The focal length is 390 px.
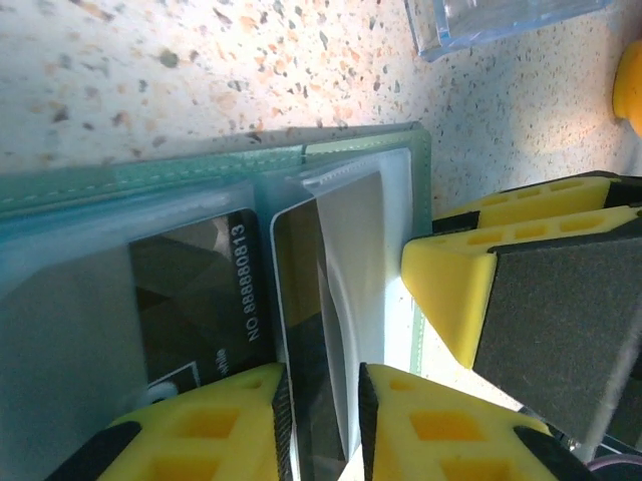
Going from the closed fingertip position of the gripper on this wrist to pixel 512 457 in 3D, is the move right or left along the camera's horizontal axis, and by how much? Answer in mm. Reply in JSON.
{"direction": "right", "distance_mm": 25}

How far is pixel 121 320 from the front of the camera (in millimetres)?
70

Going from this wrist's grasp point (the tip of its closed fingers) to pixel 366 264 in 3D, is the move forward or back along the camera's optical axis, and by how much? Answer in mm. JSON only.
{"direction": "forward", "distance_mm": 28}

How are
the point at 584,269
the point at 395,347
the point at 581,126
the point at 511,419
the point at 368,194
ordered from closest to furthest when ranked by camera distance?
the point at 511,419 < the point at 584,269 < the point at 368,194 < the point at 395,347 < the point at 581,126

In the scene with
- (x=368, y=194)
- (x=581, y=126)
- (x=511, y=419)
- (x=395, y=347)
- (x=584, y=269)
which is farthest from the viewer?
(x=581, y=126)

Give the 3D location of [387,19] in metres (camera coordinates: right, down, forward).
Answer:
(0.020, -0.065, 0.115)

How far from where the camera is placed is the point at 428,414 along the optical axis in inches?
2.69

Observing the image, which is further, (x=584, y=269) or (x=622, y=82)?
(x=622, y=82)

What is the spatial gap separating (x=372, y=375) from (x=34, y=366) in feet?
0.196

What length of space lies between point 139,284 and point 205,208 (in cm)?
1.9

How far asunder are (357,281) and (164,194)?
0.201 feet

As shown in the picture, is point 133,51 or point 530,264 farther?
point 530,264

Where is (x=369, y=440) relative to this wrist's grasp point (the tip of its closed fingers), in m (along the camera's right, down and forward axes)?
(0.008, 0.006, -0.016)

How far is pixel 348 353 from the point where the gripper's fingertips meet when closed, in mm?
23

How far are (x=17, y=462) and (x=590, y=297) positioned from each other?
0.382 ft

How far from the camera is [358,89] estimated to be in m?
0.113

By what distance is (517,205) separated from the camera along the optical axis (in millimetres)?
137

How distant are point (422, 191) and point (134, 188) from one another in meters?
0.098

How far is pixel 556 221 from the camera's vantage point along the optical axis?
0.346 feet

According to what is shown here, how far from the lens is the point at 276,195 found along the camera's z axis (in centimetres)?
8.9

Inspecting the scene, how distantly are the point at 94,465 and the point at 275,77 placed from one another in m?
0.084

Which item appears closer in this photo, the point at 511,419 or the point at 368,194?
the point at 511,419

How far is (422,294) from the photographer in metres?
0.127

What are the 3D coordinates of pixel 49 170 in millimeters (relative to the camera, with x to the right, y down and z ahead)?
(-48, -12, 68)

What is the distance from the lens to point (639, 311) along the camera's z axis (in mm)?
85

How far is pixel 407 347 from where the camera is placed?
158 millimetres

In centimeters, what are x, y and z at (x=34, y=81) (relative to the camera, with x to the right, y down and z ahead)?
(-4.7, -2.6, 6.4)
